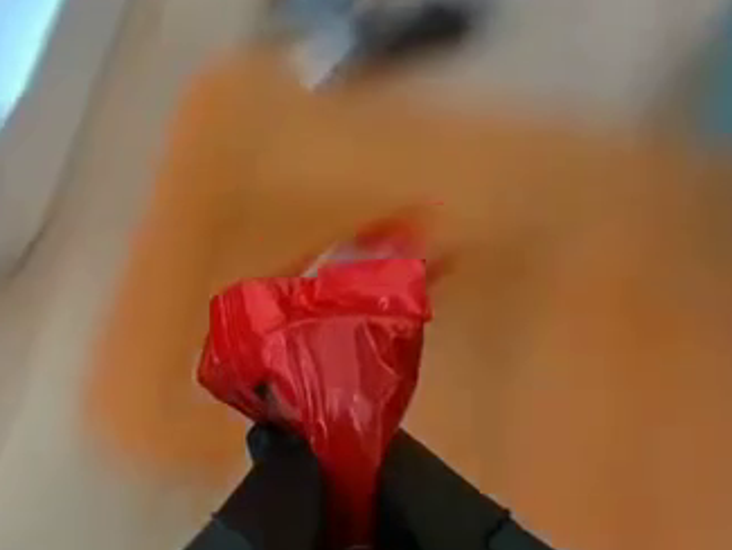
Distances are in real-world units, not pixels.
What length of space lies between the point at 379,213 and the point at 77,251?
0.379 ft

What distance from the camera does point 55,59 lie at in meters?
0.248

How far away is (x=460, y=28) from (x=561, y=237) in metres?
0.098

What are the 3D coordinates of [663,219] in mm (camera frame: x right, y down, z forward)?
(110, -20, 291)

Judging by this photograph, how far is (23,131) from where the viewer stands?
0.234 meters

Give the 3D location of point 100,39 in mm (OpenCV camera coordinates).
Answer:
(-107, -95, 289)

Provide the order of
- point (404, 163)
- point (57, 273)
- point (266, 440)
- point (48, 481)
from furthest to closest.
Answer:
point (404, 163) → point (57, 273) → point (48, 481) → point (266, 440)

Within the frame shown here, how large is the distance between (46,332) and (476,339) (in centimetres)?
15.7

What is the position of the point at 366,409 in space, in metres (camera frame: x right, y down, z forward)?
(0.000, 0.016, 0.089)

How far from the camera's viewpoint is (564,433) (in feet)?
0.845

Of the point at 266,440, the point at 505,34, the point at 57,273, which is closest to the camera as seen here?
the point at 266,440

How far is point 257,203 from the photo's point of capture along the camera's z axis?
280 millimetres

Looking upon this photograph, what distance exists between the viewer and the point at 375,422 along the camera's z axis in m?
0.089

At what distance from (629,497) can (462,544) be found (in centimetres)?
20.4

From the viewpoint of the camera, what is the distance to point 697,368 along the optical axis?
0.270m

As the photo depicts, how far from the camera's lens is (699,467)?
0.844 ft

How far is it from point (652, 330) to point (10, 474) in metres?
0.232

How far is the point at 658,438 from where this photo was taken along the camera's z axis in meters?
0.260

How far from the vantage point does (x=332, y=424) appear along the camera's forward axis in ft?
0.290

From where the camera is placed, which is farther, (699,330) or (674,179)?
(674,179)

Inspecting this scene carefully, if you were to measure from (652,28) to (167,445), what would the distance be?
258 millimetres

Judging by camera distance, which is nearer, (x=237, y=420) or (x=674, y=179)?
(x=237, y=420)
